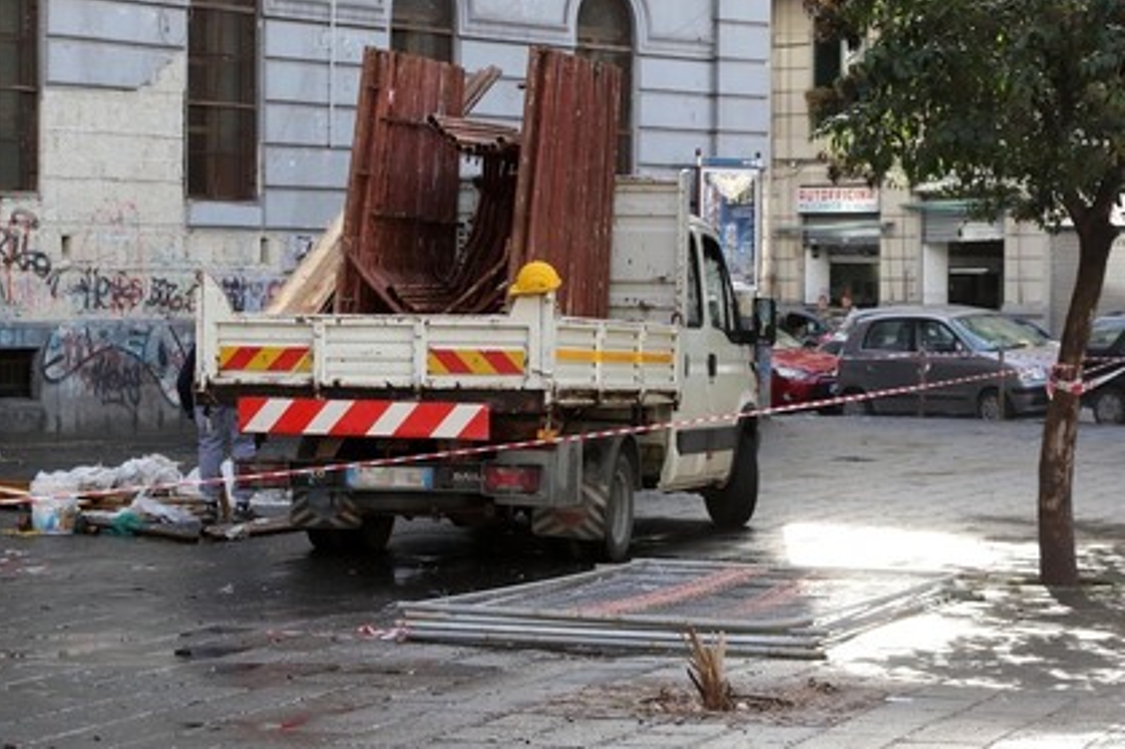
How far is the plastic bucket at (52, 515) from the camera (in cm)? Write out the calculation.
Edges: (30, 512), (79, 512)
Real size ≈ 32.7 cm
Size in pixels = 79 - 30 = 49 px
Focal length ≈ 2690 px
Distance from the camera = focal length × real size / size in pixels = 2690 × 32.7 / 49 = 1795.2 cm
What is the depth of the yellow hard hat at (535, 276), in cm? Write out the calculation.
Edges: (509, 287), (561, 284)
Real size ≈ 30.4 cm
Size in pixels = √((561 - 509)² + (287 - 284)²) = 52 px
Distance from the camera = focal length × real size / size in pixels = 2690 × 30.4 / 52 = 1572.6 cm
